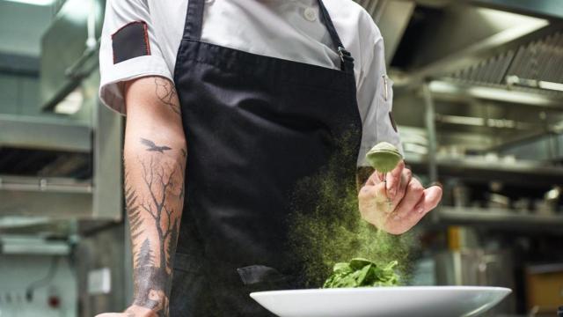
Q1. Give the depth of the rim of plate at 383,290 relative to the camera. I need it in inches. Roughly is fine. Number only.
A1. 50

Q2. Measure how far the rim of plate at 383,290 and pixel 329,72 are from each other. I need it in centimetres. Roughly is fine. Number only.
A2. 68

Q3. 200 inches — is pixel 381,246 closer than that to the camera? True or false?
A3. true

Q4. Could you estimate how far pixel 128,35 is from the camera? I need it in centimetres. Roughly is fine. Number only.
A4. 174

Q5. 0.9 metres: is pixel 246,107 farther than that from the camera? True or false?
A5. true

